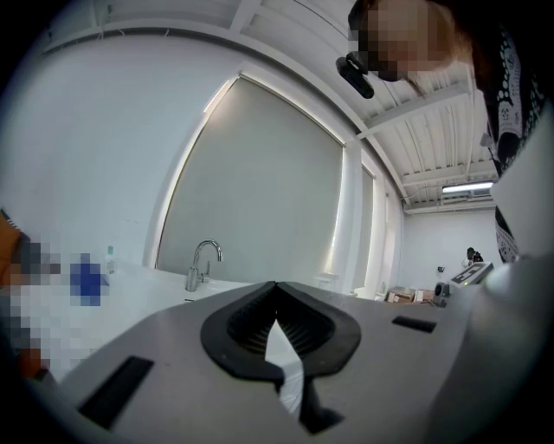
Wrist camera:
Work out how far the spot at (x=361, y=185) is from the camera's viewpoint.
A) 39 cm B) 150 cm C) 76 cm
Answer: B
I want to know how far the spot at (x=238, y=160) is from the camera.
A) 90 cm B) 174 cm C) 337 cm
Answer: A
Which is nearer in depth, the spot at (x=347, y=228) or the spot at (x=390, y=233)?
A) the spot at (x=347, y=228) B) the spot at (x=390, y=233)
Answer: A
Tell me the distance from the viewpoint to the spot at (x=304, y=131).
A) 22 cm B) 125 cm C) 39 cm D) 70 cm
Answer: B
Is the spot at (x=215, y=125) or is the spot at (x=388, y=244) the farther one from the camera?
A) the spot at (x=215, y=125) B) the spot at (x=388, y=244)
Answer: B
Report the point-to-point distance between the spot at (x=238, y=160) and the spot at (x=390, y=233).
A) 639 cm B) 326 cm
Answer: B
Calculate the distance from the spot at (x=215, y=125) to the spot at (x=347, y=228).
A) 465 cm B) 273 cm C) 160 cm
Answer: C
